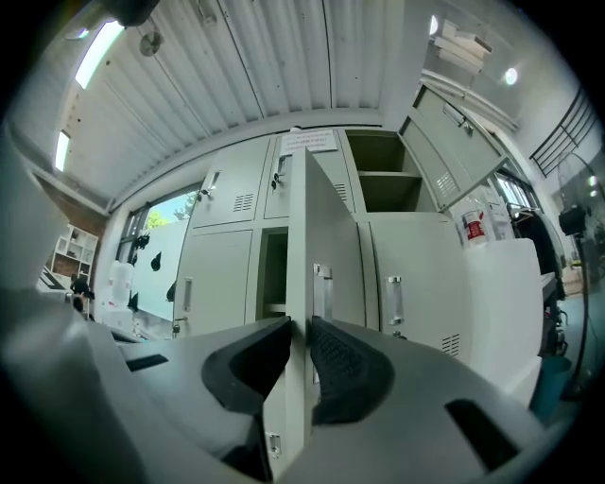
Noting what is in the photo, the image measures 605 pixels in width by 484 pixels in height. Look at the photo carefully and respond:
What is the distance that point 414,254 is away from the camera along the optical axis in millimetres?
305

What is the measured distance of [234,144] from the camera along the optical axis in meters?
1.32

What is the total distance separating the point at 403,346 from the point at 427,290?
339mm

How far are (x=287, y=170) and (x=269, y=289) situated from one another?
392mm

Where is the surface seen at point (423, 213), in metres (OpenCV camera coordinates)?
(0.350, -0.093, 0.333)

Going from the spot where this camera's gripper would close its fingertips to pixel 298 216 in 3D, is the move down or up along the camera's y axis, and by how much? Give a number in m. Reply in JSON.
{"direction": "up", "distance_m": 0.080}

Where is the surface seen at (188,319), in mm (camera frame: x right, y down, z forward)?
(-351, 232, 344)

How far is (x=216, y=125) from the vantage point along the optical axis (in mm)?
1218

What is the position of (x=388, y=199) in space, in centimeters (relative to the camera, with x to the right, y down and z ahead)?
(40.6, -21.5, 59.6)

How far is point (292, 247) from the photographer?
0.12 meters

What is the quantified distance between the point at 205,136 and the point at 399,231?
218.3cm

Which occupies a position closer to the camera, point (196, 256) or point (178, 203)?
point (196, 256)

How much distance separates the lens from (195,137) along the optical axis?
4.239ft

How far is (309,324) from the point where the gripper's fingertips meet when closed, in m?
0.02

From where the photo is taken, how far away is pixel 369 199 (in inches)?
23.78

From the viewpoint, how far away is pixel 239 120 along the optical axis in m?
1.21

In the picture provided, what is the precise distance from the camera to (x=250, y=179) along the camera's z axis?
1.545ft

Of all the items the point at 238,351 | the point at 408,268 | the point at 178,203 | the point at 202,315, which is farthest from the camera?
the point at 178,203

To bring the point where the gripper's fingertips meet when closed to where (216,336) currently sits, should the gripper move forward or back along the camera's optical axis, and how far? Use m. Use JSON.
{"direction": "back", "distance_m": 0.037}

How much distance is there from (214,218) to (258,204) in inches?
6.73

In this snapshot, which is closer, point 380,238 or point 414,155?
point 380,238

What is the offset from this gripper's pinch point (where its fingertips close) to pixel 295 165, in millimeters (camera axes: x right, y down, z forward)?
(0, -141, 39)

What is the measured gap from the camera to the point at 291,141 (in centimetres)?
50.6

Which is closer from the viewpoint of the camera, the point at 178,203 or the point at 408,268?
the point at 408,268

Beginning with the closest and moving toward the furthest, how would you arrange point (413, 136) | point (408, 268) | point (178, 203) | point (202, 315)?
point (408, 268), point (202, 315), point (413, 136), point (178, 203)

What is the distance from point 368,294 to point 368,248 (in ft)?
0.36

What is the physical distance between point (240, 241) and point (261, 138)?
1.665 feet
